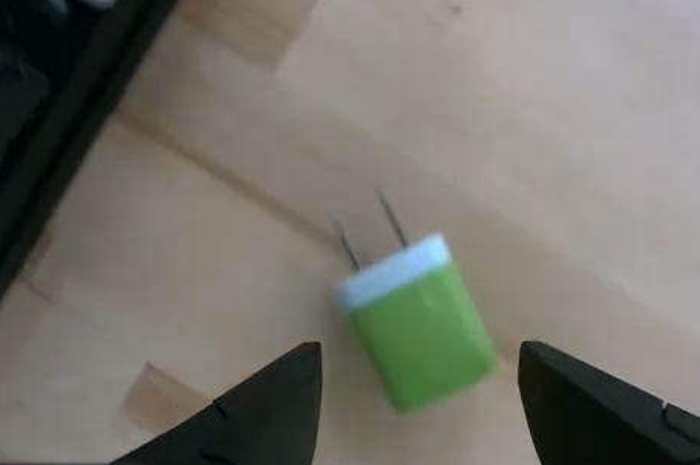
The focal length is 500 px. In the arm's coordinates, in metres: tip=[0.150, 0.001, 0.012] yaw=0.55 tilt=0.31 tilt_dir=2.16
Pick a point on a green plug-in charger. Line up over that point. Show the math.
Green plug-in charger: at (418, 332)
Where the gripper would land: (423, 358)
Error right in the picture ≈ -0.001 m
Error up in the picture ≈ 0.006 m
Picture right, in the arm's axes = (cos(yaw), sin(yaw)) = (cos(0.55), sin(0.55)) = (0.853, 0.523)
Picture up, in the arm's axes = (-sin(yaw), cos(yaw)) = (-0.523, 0.853)
Move = error right · picture right + error up · picture up = -0.001 · (0.853, 0.523) + 0.006 · (-0.523, 0.853) = (-0.004, 0.005) m
Target = tip + move = (0.150, 0.001) + (-0.004, 0.005) = (0.146, 0.006) m
Distance to move = √((-0.004)² + 0.005²) = 0.006 m
Lined up already (within 0.02 m)? 0.006 < 0.02, so yes
